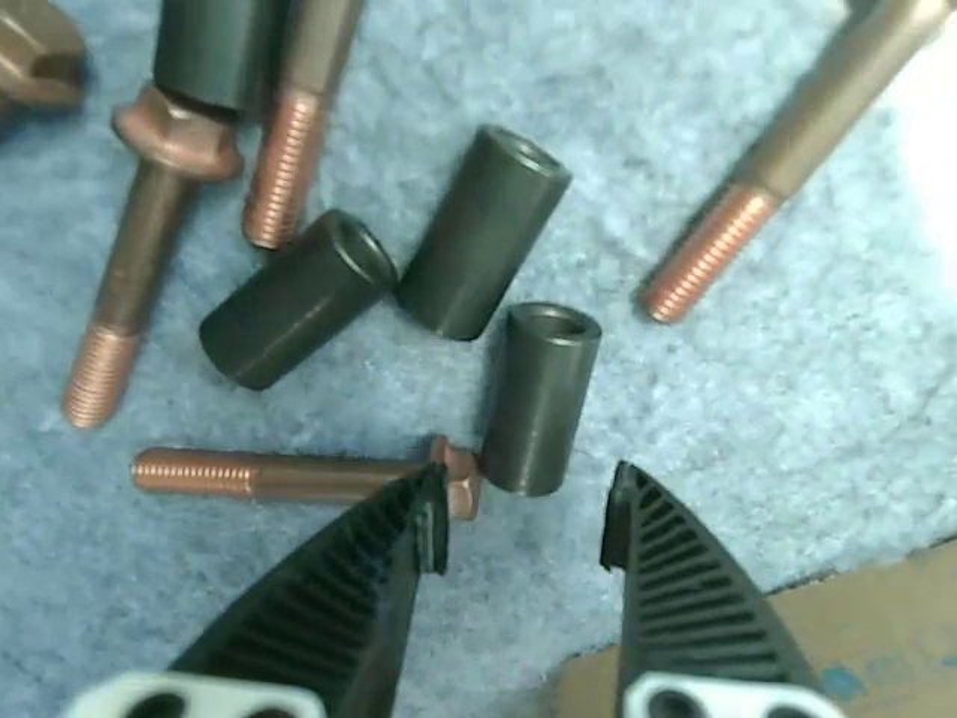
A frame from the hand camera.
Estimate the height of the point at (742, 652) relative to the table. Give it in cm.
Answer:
6.3
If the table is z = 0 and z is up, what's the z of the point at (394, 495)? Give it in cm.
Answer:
3.0
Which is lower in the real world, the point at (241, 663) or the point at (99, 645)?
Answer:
point at (99, 645)
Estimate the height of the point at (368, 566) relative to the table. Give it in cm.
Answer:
4.7
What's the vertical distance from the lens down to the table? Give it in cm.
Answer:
12.4
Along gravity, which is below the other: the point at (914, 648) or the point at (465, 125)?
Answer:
point at (465, 125)
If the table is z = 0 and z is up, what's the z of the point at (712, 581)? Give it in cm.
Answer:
4.9
